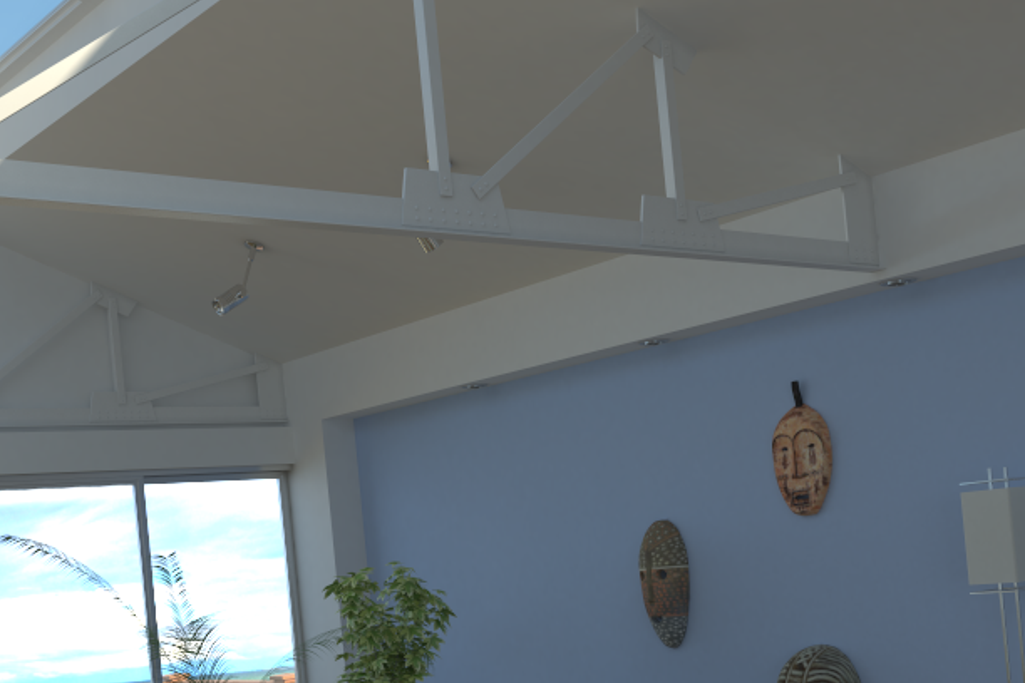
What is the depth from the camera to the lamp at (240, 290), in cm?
659.2
